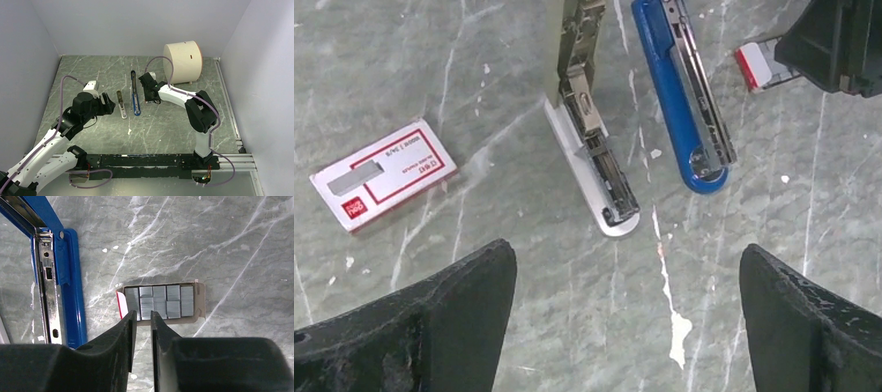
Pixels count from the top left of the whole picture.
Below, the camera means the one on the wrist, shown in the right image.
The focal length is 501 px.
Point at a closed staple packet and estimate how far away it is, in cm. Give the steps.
Pixel: (383, 176)
Endpoints: (328, 206), (439, 141)
Size in pixels = √((439 - 328)² + (206 - 141)²) = 129 px
Real size ≈ 6.9 cm
Distance from the camera = focal length · real size / size in pixels = 501 · 6.9 / 129 = 26.8 cm
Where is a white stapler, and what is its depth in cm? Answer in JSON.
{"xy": [590, 132], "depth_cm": 31.6}
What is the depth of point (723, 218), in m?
0.38
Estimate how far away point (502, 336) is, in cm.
13.6
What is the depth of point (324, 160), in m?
0.29
